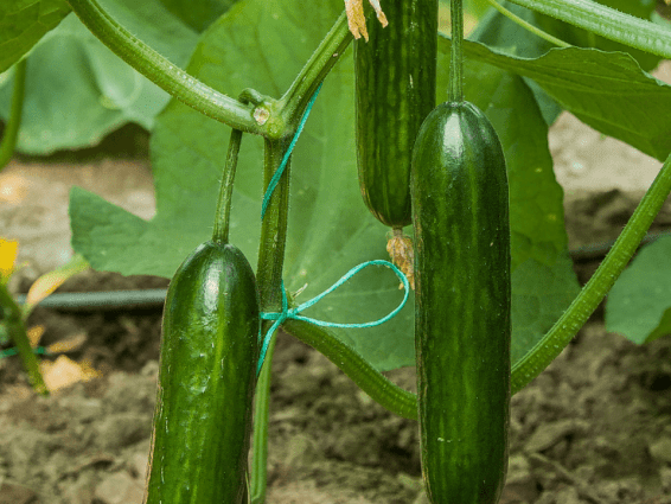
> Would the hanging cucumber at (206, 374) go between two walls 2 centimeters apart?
No.
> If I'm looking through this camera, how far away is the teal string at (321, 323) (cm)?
About 47.9 centimeters.
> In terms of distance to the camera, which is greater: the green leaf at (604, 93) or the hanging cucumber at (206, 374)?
The green leaf.
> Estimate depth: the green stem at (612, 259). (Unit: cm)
About 49.2 centimeters.
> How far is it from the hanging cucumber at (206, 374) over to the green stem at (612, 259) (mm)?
About 164 millimeters.
